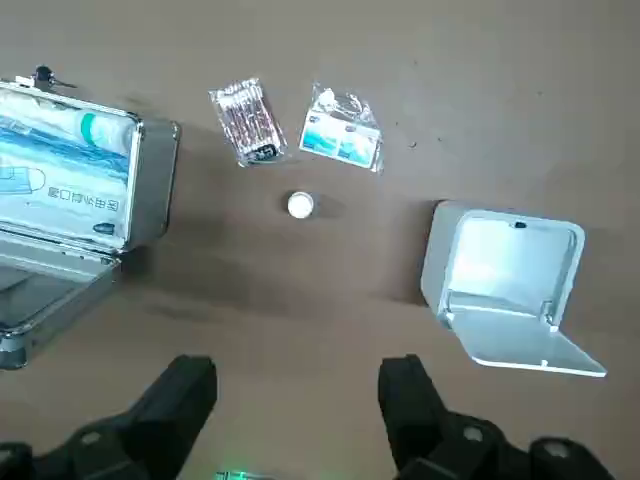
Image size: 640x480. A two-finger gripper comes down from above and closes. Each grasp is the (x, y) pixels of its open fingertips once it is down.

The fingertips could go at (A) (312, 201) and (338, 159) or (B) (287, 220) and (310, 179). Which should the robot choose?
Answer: B

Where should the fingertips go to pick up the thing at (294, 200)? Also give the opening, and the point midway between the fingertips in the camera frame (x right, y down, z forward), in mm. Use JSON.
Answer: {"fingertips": [[285, 193], [319, 211]], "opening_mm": 52, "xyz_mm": [-27, -55, 515]}

